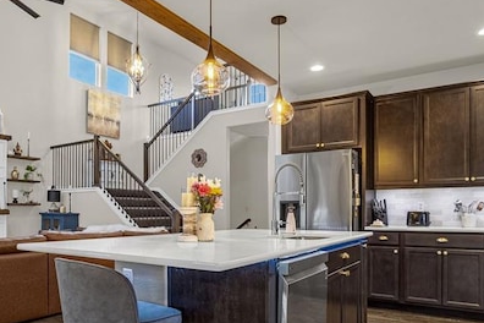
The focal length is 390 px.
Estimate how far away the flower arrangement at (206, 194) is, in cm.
226.4
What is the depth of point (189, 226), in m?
2.312
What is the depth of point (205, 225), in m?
2.320
